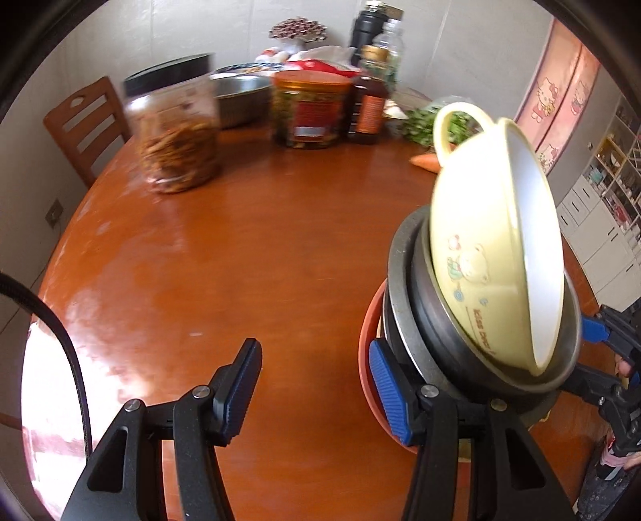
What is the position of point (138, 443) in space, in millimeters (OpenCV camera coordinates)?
(-55, 50, 47)

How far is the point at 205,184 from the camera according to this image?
22.9cm

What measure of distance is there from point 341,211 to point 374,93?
185 millimetres

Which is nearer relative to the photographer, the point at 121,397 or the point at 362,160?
the point at 121,397

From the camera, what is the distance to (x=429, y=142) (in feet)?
1.092

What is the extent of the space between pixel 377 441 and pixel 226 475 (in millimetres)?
94

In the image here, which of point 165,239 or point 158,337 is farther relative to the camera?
point 165,239

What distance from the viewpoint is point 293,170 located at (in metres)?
0.256

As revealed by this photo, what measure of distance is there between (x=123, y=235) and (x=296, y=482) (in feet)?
0.826

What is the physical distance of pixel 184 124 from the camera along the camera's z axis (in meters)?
0.167

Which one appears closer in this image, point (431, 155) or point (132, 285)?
point (132, 285)

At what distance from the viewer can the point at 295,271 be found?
0.183m

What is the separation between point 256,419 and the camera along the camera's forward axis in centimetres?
12.4

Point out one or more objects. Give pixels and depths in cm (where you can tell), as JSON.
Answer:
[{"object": "jar", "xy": [176, 140], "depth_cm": 17.4}, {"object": "orange plate", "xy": [366, 353]}, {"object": "steel bowl", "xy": [440, 321]}, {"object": "cream bowl", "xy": [480, 257]}]

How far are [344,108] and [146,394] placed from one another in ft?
1.186

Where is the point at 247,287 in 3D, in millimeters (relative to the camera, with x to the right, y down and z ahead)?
(-51, 6, 171)

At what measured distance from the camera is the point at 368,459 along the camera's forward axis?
11.7 cm

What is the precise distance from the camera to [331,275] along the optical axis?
0.606 feet
